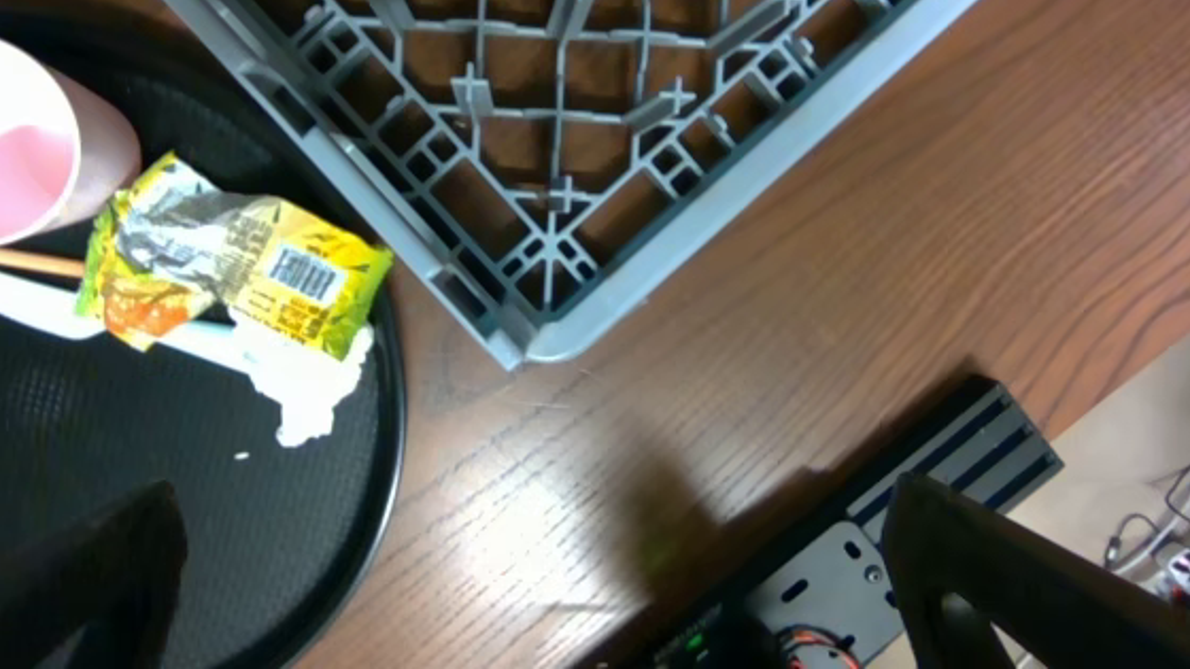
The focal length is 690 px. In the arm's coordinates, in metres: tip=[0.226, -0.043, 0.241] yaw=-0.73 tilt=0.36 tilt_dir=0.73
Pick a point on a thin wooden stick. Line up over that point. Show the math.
Thin wooden stick: at (69, 272)
Spot straight below the gripper: (516, 347)
Gap right in the picture ≈ -0.213 m
Gap up in the picture ≈ 0.020 m
Picture right, in the arm's axes = (cos(yaw), sin(yaw)) = (cos(-0.73), sin(-0.73)) = (0.745, -0.667)
Picture up, in the arm's axes = (-sin(yaw), cos(yaw)) = (0.667, 0.745)
Move = gap right * picture right + gap up * picture up = -0.213 * (0.745, -0.667) + 0.020 * (0.667, 0.745) = (-0.145, 0.157) m
Target = tip + move = (0.226, -0.043) + (-0.145, 0.157) = (0.081, 0.114) m
Distance to move = sqrt((-0.145)^2 + 0.157^2) = 0.214 m
Lined up before the move (within 0.02 m)? 0.214 >= 0.02, so no
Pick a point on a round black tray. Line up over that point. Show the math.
Round black tray: at (22, 423)
Spot straight below the gripper: (516, 347)
Gap right in the picture ≈ -0.244 m
Gap up in the picture ≈ -0.056 m
Picture right, in the arm's axes = (cos(yaw), sin(yaw)) = (cos(-0.73), sin(-0.73)) = (0.745, -0.667)
Picture up, in the arm's axes = (-sin(yaw), cos(yaw)) = (0.667, 0.745)
Move = gap right * picture right + gap up * picture up = -0.244 * (0.745, -0.667) + (-0.056) * (0.667, 0.745) = (-0.219, 0.121) m
Target = tip + move = (0.226, -0.043) + (-0.219, 0.121) = (0.007, 0.078) m
Distance to move = sqrt((-0.219)^2 + 0.121^2) = 0.250 m
Lined up before the move (within 0.02 m)? 0.250 >= 0.02, so no
